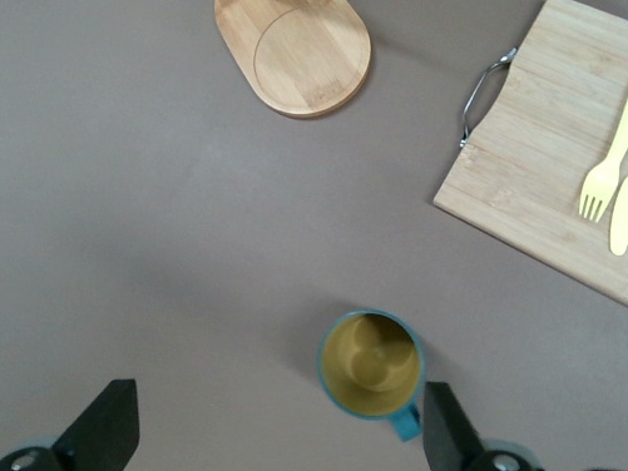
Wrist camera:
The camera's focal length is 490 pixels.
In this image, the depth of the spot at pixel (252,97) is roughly 0.537 m.
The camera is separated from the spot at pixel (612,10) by 0.472 m.
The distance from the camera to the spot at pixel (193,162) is 0.539 m.
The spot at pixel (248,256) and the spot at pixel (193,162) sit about 0.126 m from each other.
